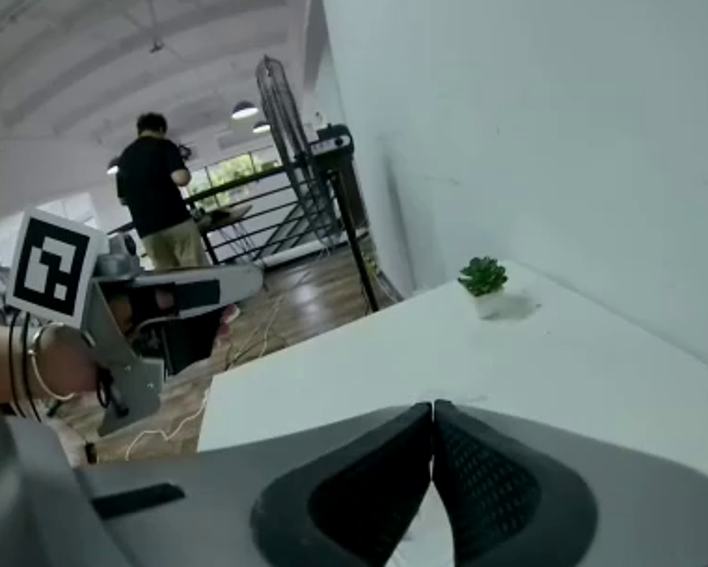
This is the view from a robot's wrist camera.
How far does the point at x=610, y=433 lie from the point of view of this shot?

17.5 cm.

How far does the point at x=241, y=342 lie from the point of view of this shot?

250.8 cm.

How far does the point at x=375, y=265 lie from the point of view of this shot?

247.5 cm.

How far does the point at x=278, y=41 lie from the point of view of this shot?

387.9 cm.

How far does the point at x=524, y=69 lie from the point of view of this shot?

29.6 cm.

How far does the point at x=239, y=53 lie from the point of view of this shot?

380.1 cm.

